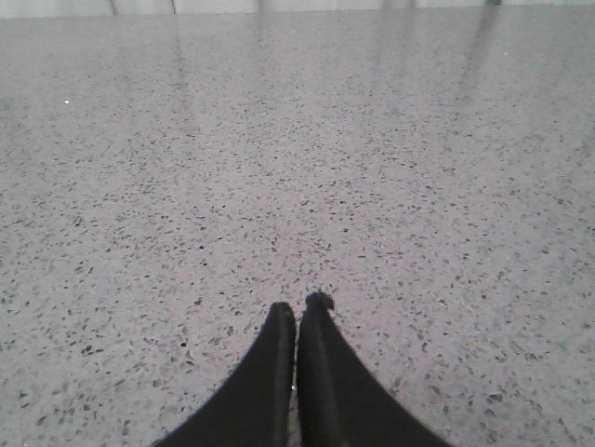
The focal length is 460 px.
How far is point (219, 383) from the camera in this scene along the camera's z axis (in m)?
0.153

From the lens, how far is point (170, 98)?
0.353 m

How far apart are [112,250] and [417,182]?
0.159 metres

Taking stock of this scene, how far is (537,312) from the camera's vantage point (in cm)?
17.7

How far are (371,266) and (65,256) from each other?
5.31 inches

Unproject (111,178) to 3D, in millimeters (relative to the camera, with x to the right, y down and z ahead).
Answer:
(-105, -15, 258)

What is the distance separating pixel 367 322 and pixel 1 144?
25.8cm

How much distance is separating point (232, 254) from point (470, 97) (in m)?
0.240

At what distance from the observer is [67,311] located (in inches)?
7.01

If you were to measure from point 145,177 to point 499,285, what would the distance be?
7.43 inches

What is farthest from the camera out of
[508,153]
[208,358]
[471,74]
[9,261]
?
[471,74]

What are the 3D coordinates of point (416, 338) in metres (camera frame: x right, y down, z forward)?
(0.043, 0.048, 0.167)

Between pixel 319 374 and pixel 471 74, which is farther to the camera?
pixel 471 74

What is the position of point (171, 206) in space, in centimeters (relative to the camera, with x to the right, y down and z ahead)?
(-6.5, 0.1, 23.5)

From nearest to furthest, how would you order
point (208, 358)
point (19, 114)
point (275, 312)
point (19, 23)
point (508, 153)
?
point (275, 312) → point (208, 358) → point (508, 153) → point (19, 114) → point (19, 23)

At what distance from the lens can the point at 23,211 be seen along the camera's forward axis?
9.17 inches

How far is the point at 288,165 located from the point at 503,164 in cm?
12.4

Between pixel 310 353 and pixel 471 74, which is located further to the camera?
pixel 471 74

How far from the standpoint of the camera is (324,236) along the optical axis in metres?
0.215

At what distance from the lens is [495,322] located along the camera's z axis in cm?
17.3

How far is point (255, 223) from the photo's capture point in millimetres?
223

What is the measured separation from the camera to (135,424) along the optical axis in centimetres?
14.2

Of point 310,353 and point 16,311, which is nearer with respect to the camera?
point 310,353
